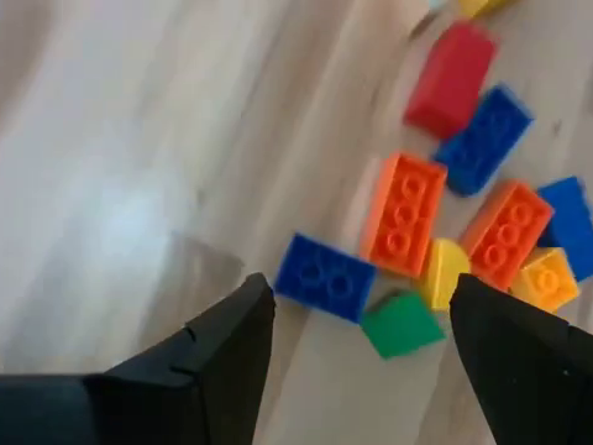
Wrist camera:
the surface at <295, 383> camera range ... 214 mm
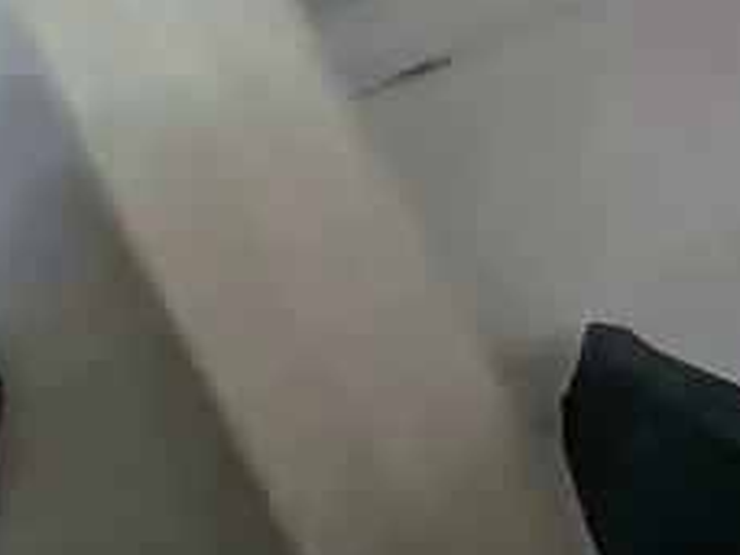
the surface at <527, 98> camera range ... 118 mm
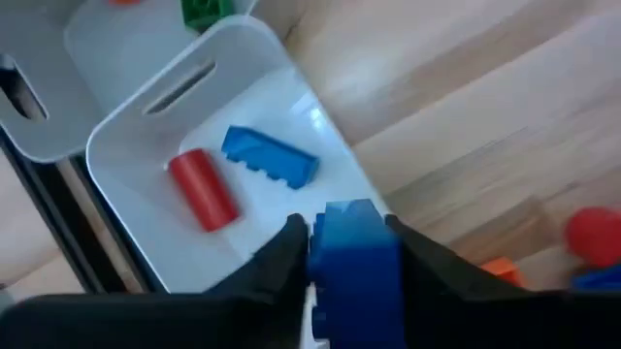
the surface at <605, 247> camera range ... 189 mm
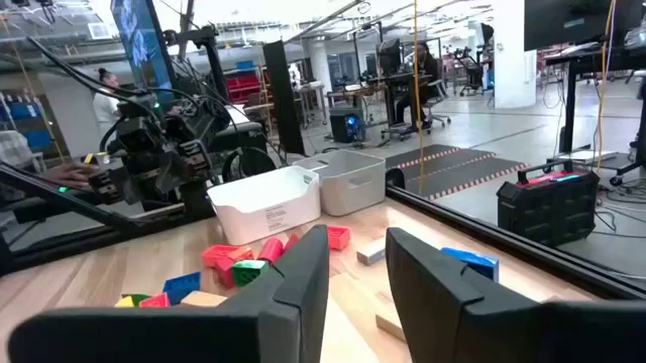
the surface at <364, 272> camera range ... 432 mm
